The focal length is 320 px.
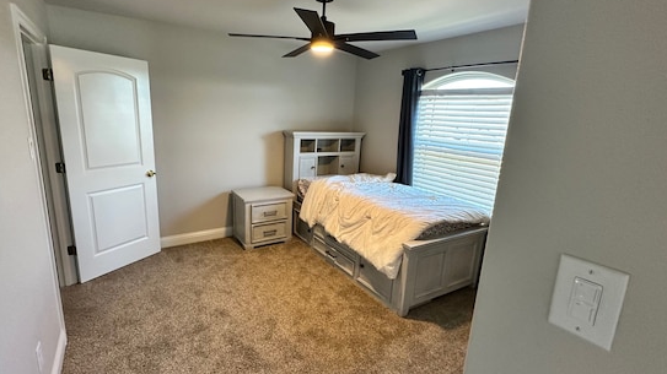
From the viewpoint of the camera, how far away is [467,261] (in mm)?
2893

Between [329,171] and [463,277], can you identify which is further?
[329,171]

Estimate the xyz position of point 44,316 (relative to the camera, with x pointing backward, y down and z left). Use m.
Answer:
(-1.61, 0.69, 1.53)

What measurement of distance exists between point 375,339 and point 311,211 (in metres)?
1.54

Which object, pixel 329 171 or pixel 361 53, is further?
pixel 329 171

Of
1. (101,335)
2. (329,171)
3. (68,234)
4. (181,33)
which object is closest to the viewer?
(101,335)

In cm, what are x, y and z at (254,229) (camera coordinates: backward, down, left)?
(-351, 47, 88)

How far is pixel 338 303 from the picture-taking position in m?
2.66

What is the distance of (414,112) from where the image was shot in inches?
145

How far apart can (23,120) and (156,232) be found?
1.89 meters

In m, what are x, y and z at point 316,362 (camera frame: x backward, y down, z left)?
(-2.03, 1.09, 0.12)

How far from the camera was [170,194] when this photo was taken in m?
3.39

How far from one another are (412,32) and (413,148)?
5.71 feet

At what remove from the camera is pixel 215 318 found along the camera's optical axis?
7.75 ft

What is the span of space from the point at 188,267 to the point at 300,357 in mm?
1576

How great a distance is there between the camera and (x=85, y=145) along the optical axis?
2.54 metres

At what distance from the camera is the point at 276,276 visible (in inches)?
118

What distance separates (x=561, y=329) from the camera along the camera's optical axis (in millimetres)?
638

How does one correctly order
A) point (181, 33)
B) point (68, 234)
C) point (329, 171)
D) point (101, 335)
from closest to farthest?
point (101, 335), point (68, 234), point (181, 33), point (329, 171)

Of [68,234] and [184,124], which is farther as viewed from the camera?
[184,124]

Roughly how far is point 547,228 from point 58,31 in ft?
11.6

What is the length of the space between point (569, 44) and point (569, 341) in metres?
0.53

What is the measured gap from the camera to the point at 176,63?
3157 mm
